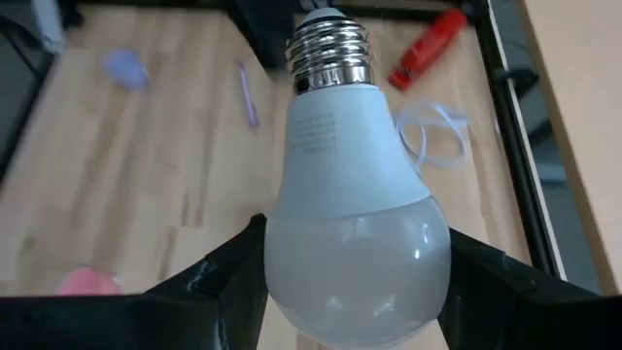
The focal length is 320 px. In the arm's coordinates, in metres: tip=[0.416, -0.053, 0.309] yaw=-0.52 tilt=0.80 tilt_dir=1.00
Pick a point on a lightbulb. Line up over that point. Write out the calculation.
Lightbulb: pixel (360, 257)
Where the gripper would land: (347, 230)
Error right in the image ≈ -0.001 m
Error up in the image ≈ -0.014 m
Image right, in the arm's axes = (cos(yaw), sin(yaw)) = (cos(-0.52), sin(-0.52)) = (0.868, -0.497)
Image up, in the arm's axes = (-sin(yaw), cos(yaw)) = (0.497, 0.868)
Move = error right * image right + error up * image up = -0.001 * (0.868, -0.497) + (-0.014) * (0.497, 0.868) = (-0.008, -0.012) m
Goal = tip + move = (0.416, -0.053) + (-0.008, -0.012) = (0.408, -0.065) m
Length of the move = sqrt((-0.008)^2 + (-0.012)^2) = 0.014 m
Lined up before the move (within 0.02 m)? 0.014 < 0.02, so yes
